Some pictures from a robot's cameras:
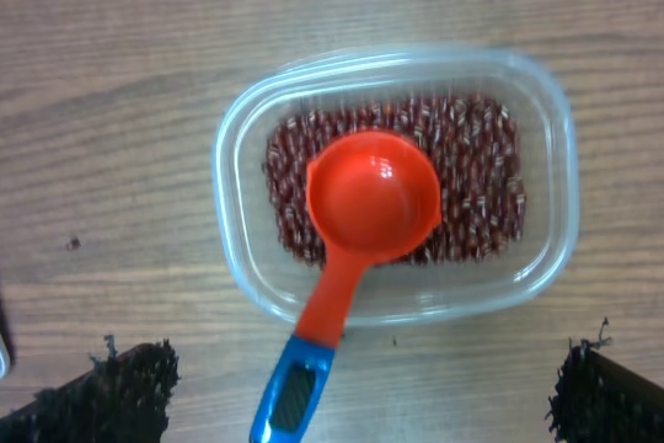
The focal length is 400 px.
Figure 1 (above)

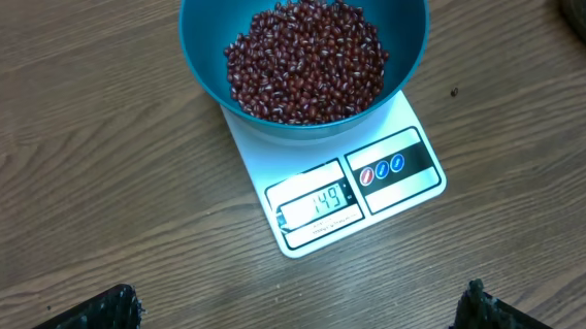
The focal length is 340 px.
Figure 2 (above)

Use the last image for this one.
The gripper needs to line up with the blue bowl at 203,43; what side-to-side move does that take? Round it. Estimate: 7 centimeters to the left.
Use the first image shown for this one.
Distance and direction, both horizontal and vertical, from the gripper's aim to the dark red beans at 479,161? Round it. Move 6 centimeters to the right and 1 centimeter up.
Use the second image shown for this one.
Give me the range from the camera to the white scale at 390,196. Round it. I'd say 28 centimeters.
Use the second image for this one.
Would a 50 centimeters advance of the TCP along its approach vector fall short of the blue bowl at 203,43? Nope
